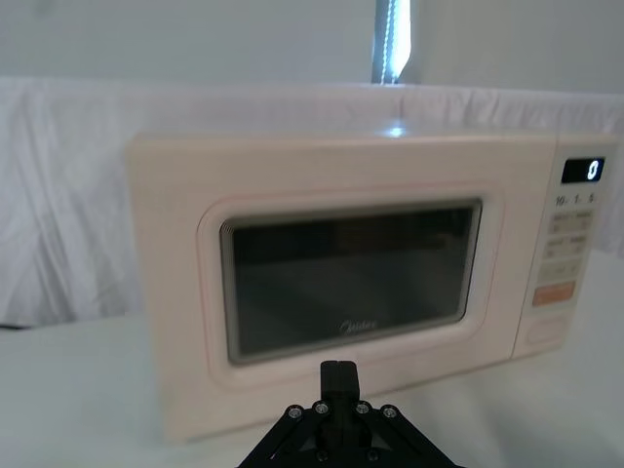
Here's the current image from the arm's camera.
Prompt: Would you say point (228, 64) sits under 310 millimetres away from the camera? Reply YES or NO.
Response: NO

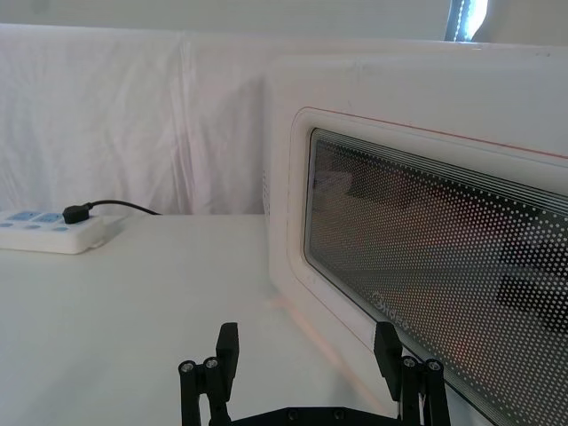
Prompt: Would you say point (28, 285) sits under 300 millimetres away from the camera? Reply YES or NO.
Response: NO

